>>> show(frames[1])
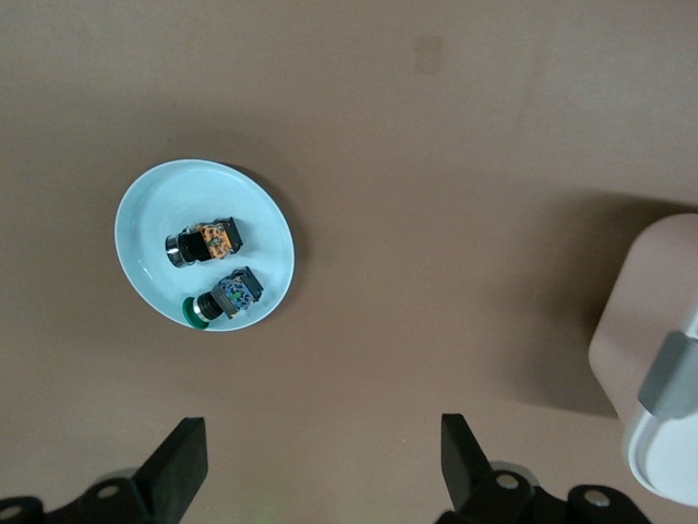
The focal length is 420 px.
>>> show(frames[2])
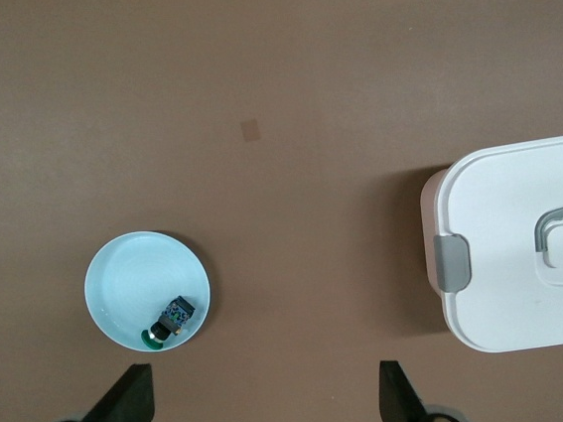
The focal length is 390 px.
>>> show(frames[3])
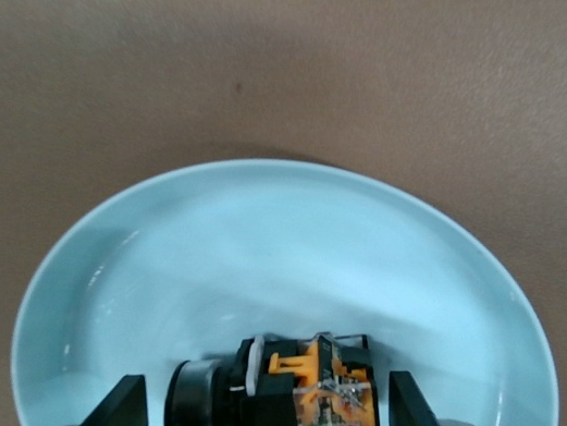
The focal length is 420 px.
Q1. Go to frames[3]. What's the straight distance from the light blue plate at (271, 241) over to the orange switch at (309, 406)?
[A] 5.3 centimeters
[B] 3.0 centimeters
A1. A

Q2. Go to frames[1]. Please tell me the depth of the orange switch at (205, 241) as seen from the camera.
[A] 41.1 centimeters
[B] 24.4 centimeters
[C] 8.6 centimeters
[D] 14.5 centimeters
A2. A

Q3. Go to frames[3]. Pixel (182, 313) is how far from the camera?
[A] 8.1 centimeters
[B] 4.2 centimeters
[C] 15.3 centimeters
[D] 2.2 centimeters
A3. C

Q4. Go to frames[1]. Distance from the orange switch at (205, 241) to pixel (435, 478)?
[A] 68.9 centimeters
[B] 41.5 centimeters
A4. B

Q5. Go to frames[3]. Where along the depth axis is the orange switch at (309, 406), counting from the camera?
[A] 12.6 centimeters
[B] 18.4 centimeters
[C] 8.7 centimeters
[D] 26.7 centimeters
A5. A

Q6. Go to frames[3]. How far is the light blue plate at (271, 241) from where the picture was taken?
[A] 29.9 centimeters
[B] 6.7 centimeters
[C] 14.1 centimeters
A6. C

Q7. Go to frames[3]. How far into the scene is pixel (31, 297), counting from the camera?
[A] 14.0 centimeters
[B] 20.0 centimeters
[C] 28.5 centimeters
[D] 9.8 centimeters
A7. A

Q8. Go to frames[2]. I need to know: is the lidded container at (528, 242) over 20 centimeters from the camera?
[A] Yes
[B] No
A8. A

